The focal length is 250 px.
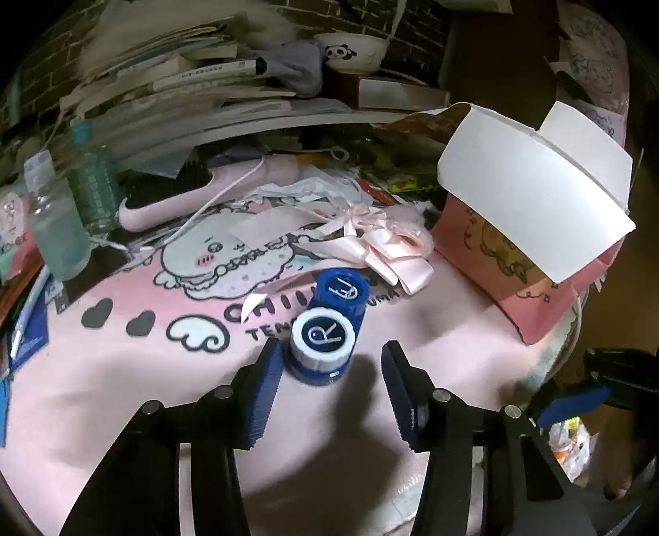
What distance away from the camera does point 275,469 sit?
8.7 centimetres

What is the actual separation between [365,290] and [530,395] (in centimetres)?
14.5

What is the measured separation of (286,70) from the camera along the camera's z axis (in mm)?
228

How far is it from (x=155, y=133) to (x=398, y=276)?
256mm

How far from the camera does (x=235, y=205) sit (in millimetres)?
226

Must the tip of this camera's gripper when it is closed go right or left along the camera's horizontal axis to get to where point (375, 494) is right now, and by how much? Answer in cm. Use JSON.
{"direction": "right", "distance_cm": 2.1}

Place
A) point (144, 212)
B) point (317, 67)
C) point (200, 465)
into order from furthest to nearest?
1. point (317, 67)
2. point (144, 212)
3. point (200, 465)

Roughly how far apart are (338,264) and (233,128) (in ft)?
0.577

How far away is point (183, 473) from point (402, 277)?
0.550 feet

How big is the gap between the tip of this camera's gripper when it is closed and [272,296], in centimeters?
5.2

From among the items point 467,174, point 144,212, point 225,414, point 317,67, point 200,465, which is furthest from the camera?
point 317,67

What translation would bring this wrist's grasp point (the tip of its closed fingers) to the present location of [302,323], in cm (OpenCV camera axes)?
(-1.2, -1.6, -1.7)

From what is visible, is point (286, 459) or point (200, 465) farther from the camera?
point (286, 459)

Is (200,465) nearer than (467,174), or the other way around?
(200,465)

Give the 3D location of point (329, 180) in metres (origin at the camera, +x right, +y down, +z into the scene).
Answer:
(0.000, -0.115, 0.273)

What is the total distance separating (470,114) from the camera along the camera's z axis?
0.137 m

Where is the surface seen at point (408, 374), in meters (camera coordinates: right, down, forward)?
(0.030, 0.036, 0.089)

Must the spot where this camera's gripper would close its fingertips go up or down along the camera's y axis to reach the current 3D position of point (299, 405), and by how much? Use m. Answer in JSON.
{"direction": "down", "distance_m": 0.024}

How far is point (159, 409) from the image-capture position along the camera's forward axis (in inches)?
2.50

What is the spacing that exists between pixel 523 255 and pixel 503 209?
65 mm

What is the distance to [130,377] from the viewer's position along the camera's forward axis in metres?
0.097

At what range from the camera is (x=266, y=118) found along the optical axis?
8.40 inches

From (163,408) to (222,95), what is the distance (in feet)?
0.911

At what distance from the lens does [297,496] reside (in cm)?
7.9

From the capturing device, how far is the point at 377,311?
0.161 meters

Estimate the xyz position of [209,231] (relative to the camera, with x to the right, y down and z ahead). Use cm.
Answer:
(-10.0, -4.2, 19.2)
